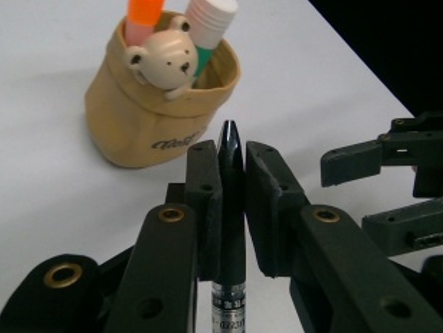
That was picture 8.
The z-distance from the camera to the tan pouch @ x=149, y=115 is 169 mm.
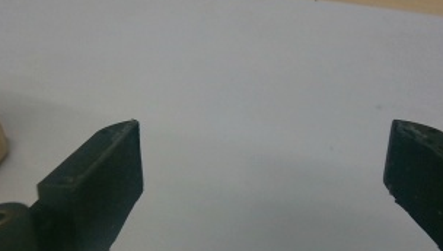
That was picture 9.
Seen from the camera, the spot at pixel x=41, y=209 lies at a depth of 67 mm.
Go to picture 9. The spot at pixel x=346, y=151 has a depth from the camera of 200 mm.
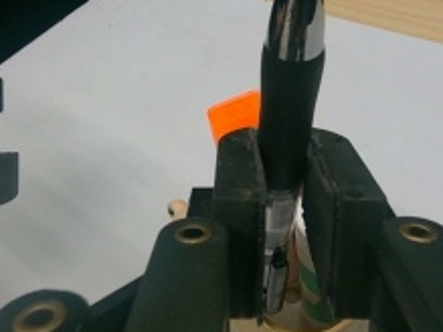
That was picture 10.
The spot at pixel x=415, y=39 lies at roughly 350 mm from the camera.
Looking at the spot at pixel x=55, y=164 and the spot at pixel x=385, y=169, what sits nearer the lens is the spot at pixel x=385, y=169.
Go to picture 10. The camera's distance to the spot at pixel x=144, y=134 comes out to 351 mm.
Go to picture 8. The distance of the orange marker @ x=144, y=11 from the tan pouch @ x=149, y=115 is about 52 mm.
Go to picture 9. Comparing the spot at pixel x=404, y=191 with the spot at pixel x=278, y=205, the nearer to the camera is the spot at pixel x=404, y=191.
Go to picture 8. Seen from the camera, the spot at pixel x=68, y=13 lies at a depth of 260 mm.
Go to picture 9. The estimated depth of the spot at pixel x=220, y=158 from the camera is 206 mm.
